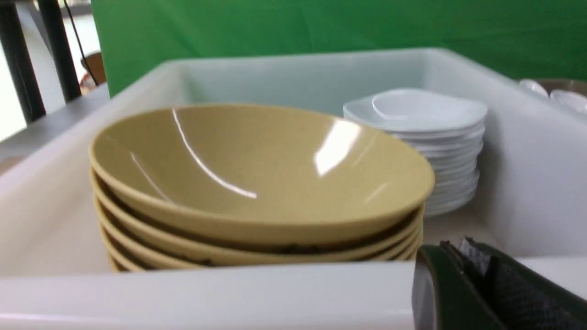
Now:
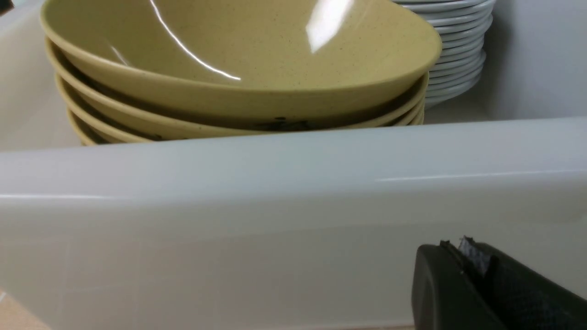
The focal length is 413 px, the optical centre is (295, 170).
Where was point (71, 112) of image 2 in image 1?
[105, 230]
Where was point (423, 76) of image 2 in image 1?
[420, 205]
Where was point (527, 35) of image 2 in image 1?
[515, 159]
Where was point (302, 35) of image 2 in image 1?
[311, 156]
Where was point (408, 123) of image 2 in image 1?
[408, 245]
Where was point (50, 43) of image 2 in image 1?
[95, 174]
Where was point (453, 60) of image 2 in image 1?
[449, 179]
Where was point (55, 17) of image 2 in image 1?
[101, 148]
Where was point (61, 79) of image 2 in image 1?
[100, 203]
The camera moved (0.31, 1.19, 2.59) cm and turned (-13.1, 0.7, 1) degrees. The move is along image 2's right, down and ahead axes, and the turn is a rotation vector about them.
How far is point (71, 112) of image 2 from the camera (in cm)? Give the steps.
Same point in image 1: (105, 230)
Lens distortion: small
Without the rotation = (105, 230) rotated by (13.1, -0.7, -1) degrees = (101, 138)
Shift in x = 101 - 71 = 30 px
Pixels from centre = 101 - 295 = -194 px
Depth = (focal length · move right - pixels from centre · move ahead) / shift = (413 · 0.31 - (-194) · 2.59) / 30 = (128.03 - (-502.46)) / 30 = 630.49 / 30 = 21.0 cm
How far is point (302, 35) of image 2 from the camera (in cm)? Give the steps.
Same point in image 1: (311, 156)
Lens distortion: small
Without the rotation = (311, 156) rotated by (13.1, -0.7, -1) degrees = (305, 59)
Shift in y = 59 - 35 = 24 px
Pixels from centre = 59 - 170 = -111 px
Depth = (focal length · move down - pixels from centre · move ahead) / shift = (413 · 1.19 - (-111) · 2.59) / 24 = (491.47 - (-287.49)) / 24 = 778.96 / 24 = 32.5 cm
